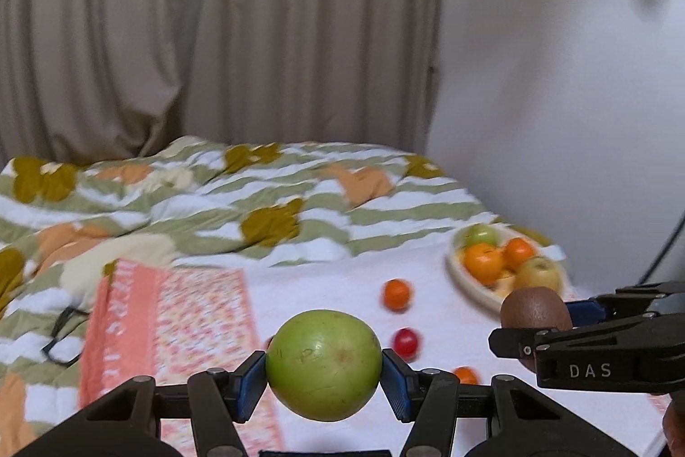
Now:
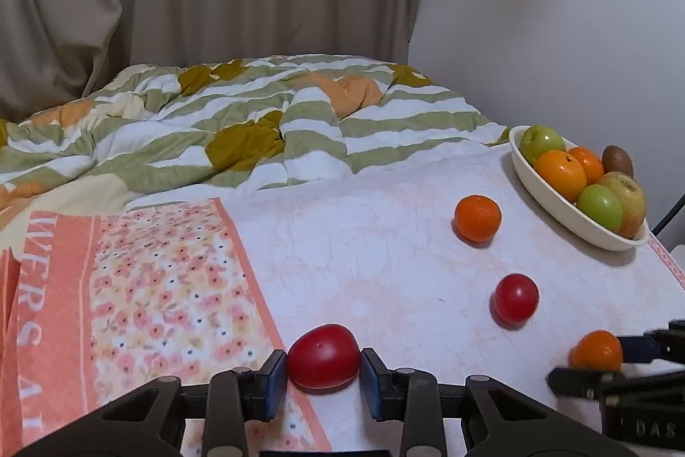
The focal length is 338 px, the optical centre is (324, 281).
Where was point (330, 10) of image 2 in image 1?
[359, 101]
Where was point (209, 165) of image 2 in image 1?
[241, 239]
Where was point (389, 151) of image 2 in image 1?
[386, 239]
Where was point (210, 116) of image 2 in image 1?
[246, 196]
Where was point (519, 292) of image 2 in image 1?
[403, 338]
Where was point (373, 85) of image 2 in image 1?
[385, 177]
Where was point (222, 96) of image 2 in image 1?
[258, 179]
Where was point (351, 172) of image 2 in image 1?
[350, 255]
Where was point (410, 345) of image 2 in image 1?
hidden
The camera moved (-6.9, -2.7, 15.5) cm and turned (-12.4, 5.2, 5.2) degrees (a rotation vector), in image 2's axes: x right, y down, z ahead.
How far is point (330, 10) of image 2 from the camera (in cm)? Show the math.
In image 1: (359, 101)
Lens distortion: too large to triangulate
Estimated depth ≈ 103.1 cm
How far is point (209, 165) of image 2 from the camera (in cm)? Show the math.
In image 1: (241, 239)
Lens distortion: too large to triangulate
Estimated depth ≈ 55.5 cm
